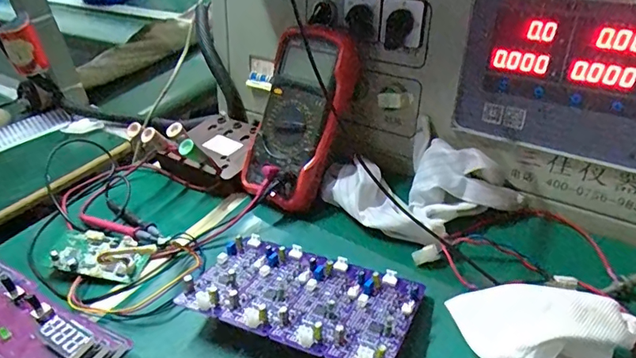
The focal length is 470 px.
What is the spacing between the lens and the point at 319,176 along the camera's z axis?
1.725 ft

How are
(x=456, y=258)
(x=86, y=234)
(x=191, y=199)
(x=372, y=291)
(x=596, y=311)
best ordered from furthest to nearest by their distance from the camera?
(x=191, y=199) > (x=86, y=234) > (x=456, y=258) > (x=372, y=291) > (x=596, y=311)

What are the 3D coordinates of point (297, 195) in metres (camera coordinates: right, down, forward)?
(-0.023, 0.018, 0.518)

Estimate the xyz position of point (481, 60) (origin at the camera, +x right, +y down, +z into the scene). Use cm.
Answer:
(16.4, -11.9, 47.5)

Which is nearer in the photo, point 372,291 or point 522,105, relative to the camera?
point 372,291

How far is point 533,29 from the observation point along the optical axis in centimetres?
43.5

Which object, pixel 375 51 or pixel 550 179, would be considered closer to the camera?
pixel 550 179

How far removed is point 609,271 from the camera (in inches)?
16.30

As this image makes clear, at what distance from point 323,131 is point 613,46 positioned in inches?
10.74

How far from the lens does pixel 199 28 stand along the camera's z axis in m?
0.752

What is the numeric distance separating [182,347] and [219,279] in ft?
0.209

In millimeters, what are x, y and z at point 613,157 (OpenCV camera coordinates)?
(268, -20, 430)

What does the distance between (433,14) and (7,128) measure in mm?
722

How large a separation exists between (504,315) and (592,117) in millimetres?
208

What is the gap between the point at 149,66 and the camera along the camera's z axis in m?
1.011

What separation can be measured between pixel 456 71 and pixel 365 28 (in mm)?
113

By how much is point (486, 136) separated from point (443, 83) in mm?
72

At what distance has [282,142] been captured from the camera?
0.532 meters

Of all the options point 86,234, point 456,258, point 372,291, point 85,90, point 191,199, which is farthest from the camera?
point 85,90

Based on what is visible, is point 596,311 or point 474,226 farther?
point 474,226

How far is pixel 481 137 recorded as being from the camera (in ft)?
1.626

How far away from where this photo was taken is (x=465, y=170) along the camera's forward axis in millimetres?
481

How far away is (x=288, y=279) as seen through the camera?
426 mm
